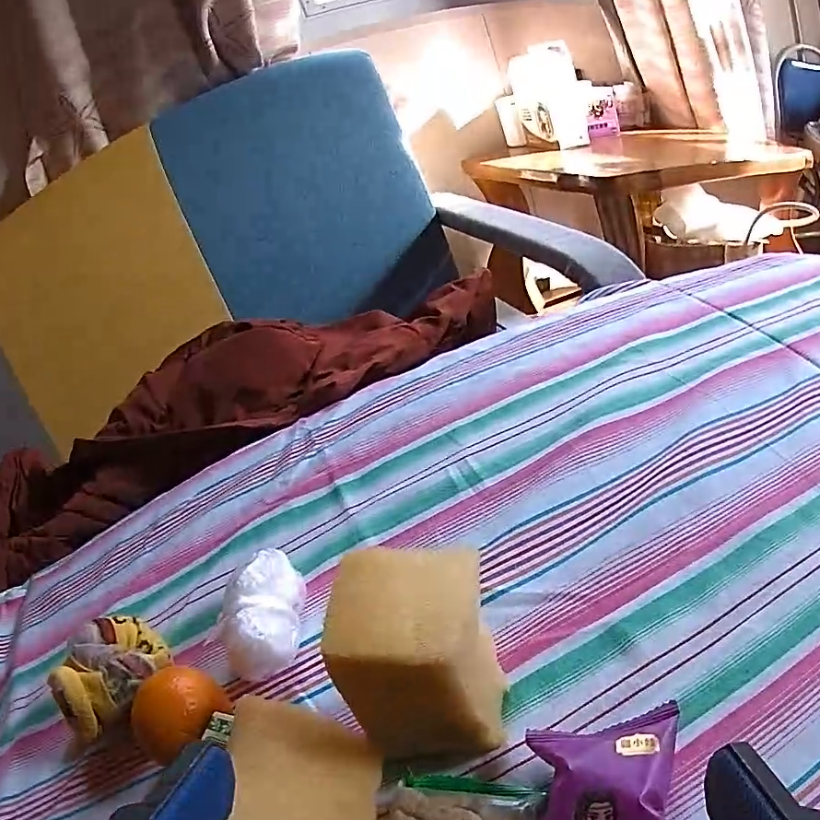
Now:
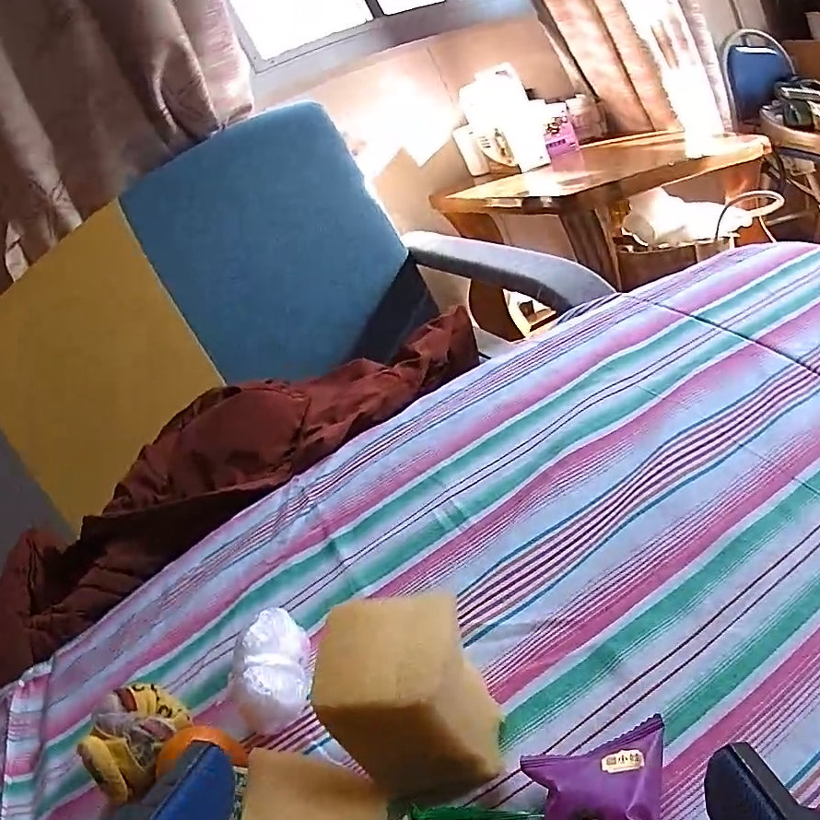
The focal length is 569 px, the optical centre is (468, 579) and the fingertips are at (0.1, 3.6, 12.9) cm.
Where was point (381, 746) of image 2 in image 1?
[386, 704]
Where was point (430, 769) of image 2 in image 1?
[433, 734]
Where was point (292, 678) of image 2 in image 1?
[287, 623]
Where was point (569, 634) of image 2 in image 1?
[582, 609]
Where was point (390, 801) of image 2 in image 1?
[384, 763]
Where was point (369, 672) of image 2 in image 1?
[381, 624]
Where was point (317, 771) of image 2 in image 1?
[308, 725]
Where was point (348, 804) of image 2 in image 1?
[341, 763]
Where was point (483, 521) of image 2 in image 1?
[499, 484]
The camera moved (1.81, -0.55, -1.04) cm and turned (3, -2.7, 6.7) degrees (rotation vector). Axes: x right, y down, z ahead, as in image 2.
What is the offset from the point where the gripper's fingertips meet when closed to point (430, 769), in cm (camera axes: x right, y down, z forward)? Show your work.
In image 1: (433, 734)
Lens distortion: small
Without the rotation = (433, 734) rotated by (-3, 2.7, -6.7) degrees = (480, 768)
Disparity in x = 480 - 430 = 50 px
Pixels from centre = 480 - 468 = 12 px
Depth = (focal length * move right - pixels from centre * move ahead) / disparity = (569 * 1.81 - 12 * (-1.04)) / 50 = (1029.89 - (-12.48)) / 50 = 1042.37 / 50 = 20.8 cm
Right of the camera ≈ -1.4 cm
Down from the camera ≈ 7.3 cm
From the fingertips = (right, down, depth) - fingertips = (-1.4, 7.3, 20.8) - (0.1, 3.6, 12.9) = (-1.5, 3.7, 7.9) cm
Between the fingers? no
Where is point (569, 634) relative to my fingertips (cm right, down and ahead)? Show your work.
In image 1: (582, 609)
Lens distortion: small
Without the rotation = (582, 609) rotated by (-3, 2.7, -6.7) degrees = (615, 624)
Disparity in x = 615 - 569 = 46 px
Pixels from centre = 615 - 468 = 147 px
Depth = (focal length * move right - pixels from centre * move ahead) / disparity = (569 * 1.81 - 147 * (-1.04)) / 46 = (1029.89 - (-152.88)) / 46 = 1182.77 / 46 = 25.7 cm
Right of the camera = (x - centre x) * depth / focal length = (569 - 468) * 25.7 / 569 = 4.6 cm
Down from the camera = (y - centre y) * depth / focal length = (634 - 579) * 25.7 / 569 = 2.5 cm
From the fingertips = (right, down, depth) - fingertips = (4.6, 2.5, 25.7) - (0.1, 3.6, 12.9) = (4.5, -1.1, 12.8) cm
Between the fingers? no
